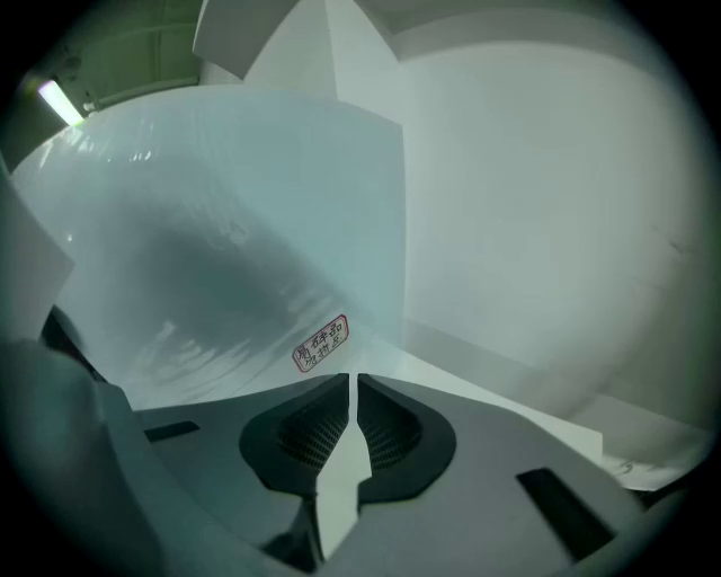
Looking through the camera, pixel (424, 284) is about 428 mm away.
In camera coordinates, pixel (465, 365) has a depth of 432 mm.
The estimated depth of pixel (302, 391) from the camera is 80 mm.
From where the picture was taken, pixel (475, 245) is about 300 mm away.
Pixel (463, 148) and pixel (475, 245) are 189 mm apart.
